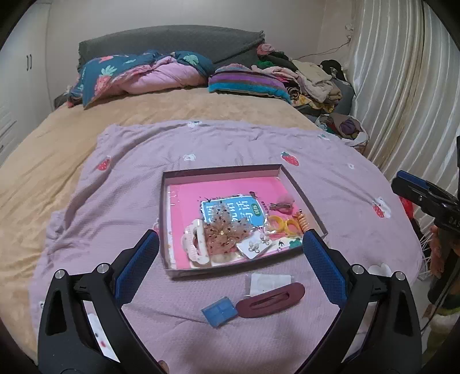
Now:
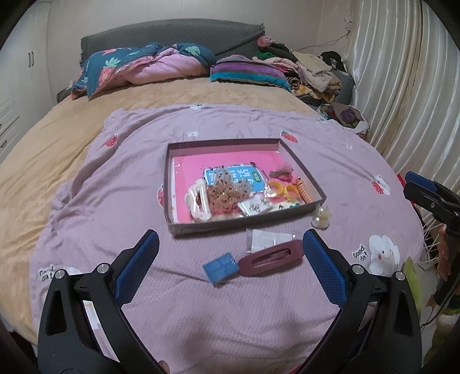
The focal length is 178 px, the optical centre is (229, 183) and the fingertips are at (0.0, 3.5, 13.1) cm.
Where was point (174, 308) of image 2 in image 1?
[174, 347]
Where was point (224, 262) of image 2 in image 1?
[223, 307]
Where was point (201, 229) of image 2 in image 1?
[198, 272]
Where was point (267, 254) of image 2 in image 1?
[266, 298]
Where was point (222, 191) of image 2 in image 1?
[220, 230]
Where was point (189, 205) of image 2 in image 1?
[186, 248]
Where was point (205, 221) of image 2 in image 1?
[202, 265]
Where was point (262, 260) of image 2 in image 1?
[261, 303]
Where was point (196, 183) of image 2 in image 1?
[193, 224]
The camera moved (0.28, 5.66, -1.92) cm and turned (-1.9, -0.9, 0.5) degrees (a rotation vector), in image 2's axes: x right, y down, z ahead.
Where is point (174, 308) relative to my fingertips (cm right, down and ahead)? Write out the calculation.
In image 1: (174, 347)
Lens distortion: too large to triangulate
Depth by eye ≈ 18.5 cm
Right of the camera ≈ -7.4 cm
Down from the camera ≈ 16.6 cm
Offset = (right, down, depth) - fingertips = (-7.4, 16.6, 18.5) - (0.0, 3.5, 13.1) = (-7.4, 13.1, 5.4) cm
Between the fingers? no
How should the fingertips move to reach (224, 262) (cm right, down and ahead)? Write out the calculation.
In image 1: (223, 307)
Lens distortion: too large to triangulate
Depth by eye ≈ 22.6 cm
Right of the camera ≈ -0.6 cm
Down from the camera ≈ 10.8 cm
Offset = (right, down, depth) - fingertips = (-0.6, 10.8, 22.6) - (0.0, 3.5, 13.1) = (-0.6, 7.3, 9.5) cm
Between the fingers? no
